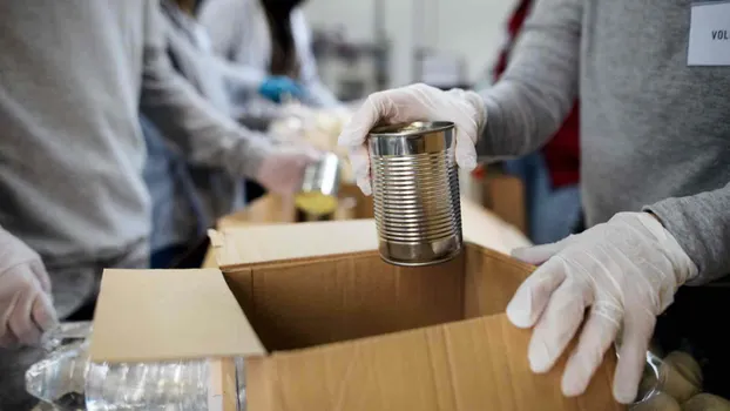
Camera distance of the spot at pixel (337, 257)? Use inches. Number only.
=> 31.7
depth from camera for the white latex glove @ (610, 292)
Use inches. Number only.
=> 27.9
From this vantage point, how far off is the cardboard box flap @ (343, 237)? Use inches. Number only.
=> 34.7
